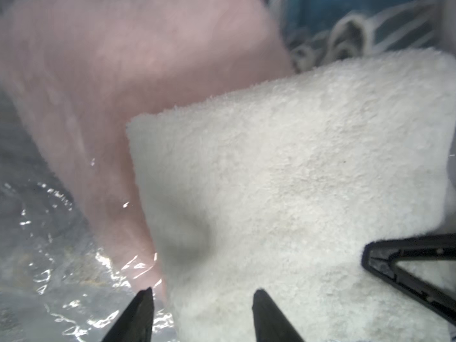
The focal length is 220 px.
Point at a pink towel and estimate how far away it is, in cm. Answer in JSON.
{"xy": [99, 98], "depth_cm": 12.0}
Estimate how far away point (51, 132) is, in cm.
11.7
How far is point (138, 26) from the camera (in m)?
0.12
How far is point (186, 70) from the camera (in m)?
0.13
